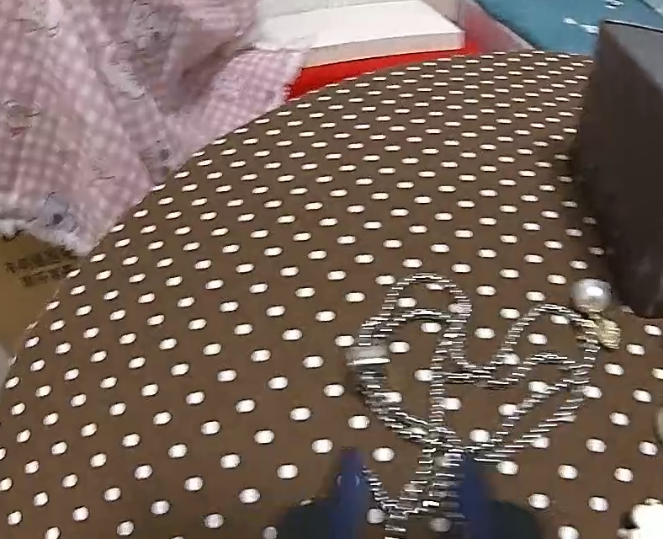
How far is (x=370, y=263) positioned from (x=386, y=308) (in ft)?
0.07

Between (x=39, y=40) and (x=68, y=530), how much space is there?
0.62 meters

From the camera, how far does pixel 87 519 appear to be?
11.9 cm

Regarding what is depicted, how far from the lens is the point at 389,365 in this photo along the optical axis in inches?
5.65

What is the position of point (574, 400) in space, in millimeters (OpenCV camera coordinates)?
(67, 35, 128)

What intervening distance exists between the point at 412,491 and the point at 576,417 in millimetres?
50

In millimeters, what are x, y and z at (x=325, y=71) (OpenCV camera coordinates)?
(-25, -442, 1095)

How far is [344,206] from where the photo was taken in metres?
0.19

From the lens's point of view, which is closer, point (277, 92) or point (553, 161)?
point (553, 161)

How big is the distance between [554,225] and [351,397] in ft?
0.33

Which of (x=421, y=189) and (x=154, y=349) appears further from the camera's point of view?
(x=421, y=189)

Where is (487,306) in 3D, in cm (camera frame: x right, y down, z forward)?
(4.8, 1.1, 15.5)

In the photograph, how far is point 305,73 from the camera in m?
1.09

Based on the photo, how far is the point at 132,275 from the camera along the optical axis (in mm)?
181

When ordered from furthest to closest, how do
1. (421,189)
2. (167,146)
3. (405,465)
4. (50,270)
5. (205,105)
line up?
1. (205,105)
2. (50,270)
3. (167,146)
4. (421,189)
5. (405,465)

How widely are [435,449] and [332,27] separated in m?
1.24

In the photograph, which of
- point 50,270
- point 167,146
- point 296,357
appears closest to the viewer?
point 296,357

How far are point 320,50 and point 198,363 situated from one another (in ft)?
3.53

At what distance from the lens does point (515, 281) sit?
0.16 meters

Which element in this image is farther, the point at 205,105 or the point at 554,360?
the point at 205,105

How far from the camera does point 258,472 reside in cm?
12.5

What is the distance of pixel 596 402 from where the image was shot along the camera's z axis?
0.13 metres

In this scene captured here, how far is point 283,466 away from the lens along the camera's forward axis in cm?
12.6
